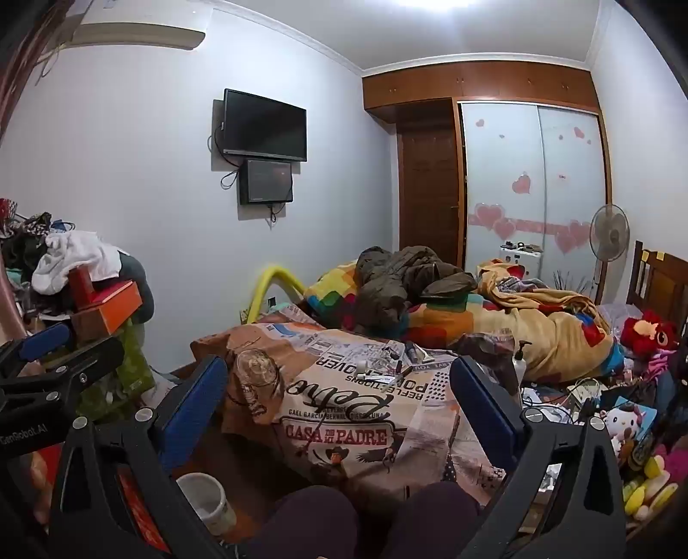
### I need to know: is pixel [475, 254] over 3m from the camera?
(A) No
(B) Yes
A

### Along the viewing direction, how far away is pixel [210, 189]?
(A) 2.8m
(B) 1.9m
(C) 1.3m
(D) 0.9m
C

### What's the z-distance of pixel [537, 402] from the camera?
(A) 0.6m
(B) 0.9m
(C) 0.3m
A

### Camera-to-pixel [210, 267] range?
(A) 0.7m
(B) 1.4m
B

